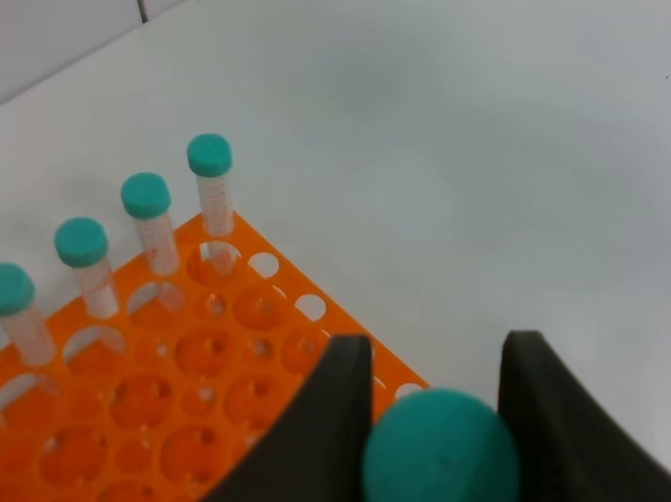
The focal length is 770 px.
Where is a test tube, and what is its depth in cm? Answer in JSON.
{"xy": [81, 240], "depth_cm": 33.3}
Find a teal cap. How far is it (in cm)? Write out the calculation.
Location: (15, 284)
Edges: (17, 265), (17, 312)
Size in the image = 312 - 265 = 47 px
True size: about 1.9 cm
Distance from the camera = focal length * true size / size in the image = 770 * 1.9 / 47 = 31.1 cm
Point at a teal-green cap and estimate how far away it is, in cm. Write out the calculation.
Location: (208, 156)
Edges: (187, 155), (230, 155)
Size in the image = 230 - 187 = 43 px
True size: about 2.0 cm
Distance from the camera = focal length * true size / size in the image = 770 * 2.0 / 43 = 35.8 cm
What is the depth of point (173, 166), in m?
0.481
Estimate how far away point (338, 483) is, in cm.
8.4
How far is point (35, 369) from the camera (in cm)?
36.4
